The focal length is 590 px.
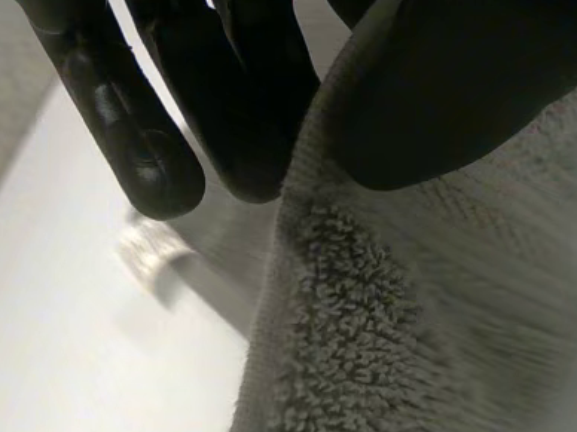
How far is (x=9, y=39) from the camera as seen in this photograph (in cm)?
62.7

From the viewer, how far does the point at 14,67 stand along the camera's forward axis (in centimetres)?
63.7

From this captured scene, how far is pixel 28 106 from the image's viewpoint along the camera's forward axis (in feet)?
2.151

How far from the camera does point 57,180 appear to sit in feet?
1.839

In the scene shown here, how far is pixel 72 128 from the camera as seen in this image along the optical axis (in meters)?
0.585

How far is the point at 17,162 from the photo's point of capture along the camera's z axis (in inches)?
25.55

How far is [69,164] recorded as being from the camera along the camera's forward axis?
553 mm

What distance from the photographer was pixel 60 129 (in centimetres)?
60.4
